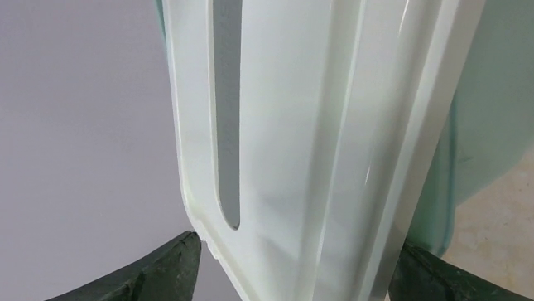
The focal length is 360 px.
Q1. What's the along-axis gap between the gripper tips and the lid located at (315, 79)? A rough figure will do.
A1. 0.02 metres

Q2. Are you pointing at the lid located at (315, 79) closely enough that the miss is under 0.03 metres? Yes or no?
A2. No

